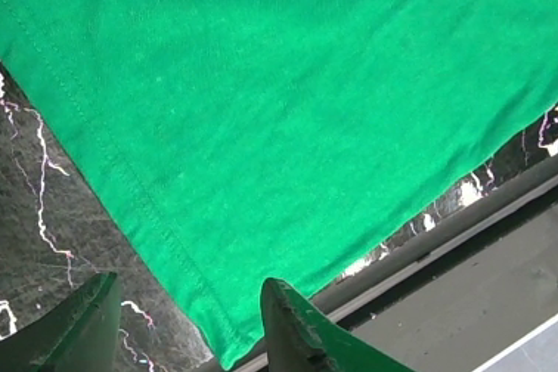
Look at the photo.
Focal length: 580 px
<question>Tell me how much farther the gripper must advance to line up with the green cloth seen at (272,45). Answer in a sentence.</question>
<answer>The approach-axis offset between the TCP and the green cloth seen at (272,45) is 14.1 cm.</answer>
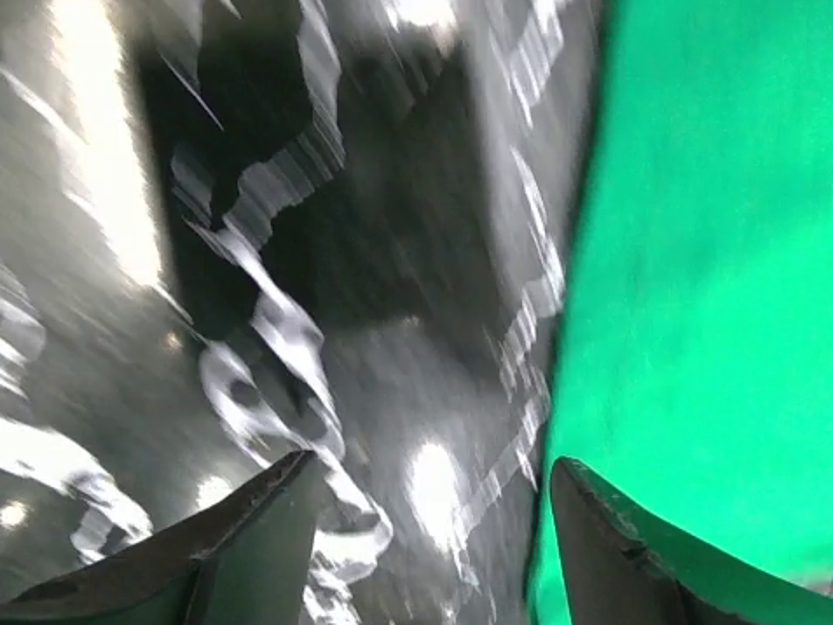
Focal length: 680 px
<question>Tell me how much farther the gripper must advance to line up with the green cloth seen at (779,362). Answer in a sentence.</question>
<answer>The approach-axis offset between the TCP and the green cloth seen at (779,362) is 3.7 cm.</answer>
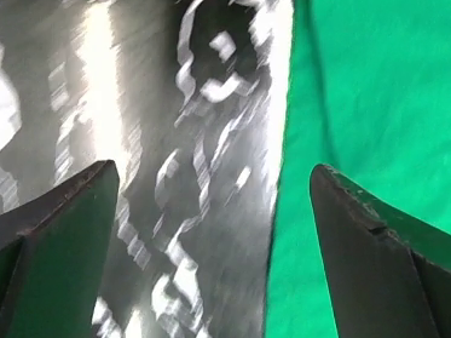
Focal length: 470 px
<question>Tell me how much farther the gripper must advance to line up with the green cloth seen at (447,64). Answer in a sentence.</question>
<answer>The approach-axis offset between the TCP and the green cloth seen at (447,64) is 7.8 cm.</answer>
